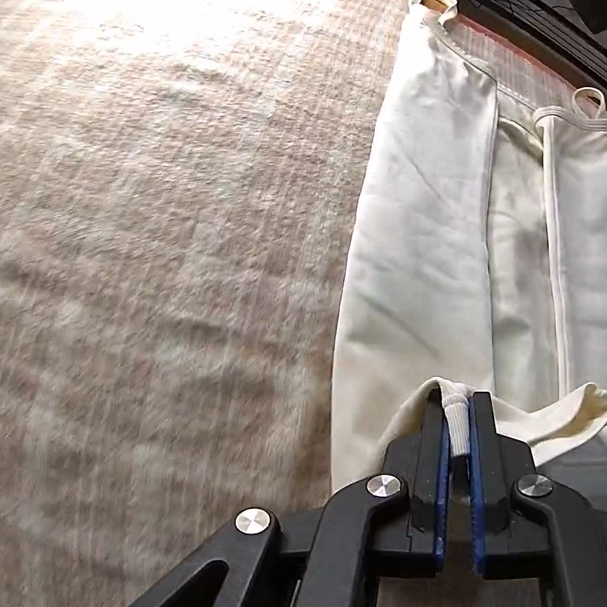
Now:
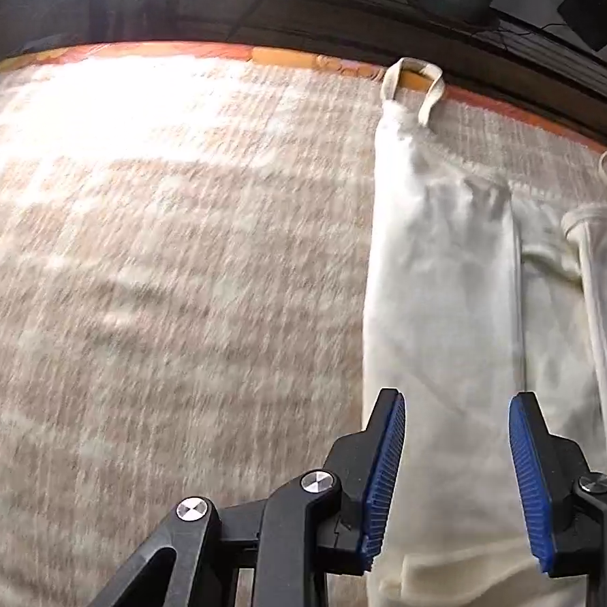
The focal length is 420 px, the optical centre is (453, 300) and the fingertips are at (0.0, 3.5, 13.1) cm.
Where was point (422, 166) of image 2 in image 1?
[435, 47]
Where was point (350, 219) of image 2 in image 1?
[374, 69]
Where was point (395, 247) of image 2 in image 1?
[408, 84]
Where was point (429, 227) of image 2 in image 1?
[435, 80]
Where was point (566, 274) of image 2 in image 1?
[531, 148]
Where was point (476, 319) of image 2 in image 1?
[459, 145]
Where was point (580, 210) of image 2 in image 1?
[548, 108]
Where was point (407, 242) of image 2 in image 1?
[417, 83]
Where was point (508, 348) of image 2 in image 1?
[479, 170]
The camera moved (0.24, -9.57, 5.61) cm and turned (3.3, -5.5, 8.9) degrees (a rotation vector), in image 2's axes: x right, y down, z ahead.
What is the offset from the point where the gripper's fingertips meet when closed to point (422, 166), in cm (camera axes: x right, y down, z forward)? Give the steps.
Match in image 1: (435, 47)
Lens distortion: too large to triangulate
Depth by eye ≈ 22.8 cm
Right of the camera ≈ -1.8 cm
Down from the camera ≈ -7.5 cm
From the fingertips = (right, down, depth) − fingertips = (-1.8, -7.5, 22.8) − (0.0, 3.5, 13.1) = (-1.8, -11.0, 9.7) cm
Would the fingertips close on that exact spot? no
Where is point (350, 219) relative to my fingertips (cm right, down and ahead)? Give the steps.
Match in image 1: (374, 69)
Lens distortion: too large to triangulate
Depth by eye ≈ 21.6 cm
Right of the camera ≈ -5.5 cm
Down from the camera ≈ -4.3 cm
From the fingertips = (right, down, depth) − fingertips = (-5.5, -4.3, 21.6) − (0.0, 3.5, 13.1) = (-5.5, -7.8, 8.5) cm
Would the fingertips close on that exact spot? no
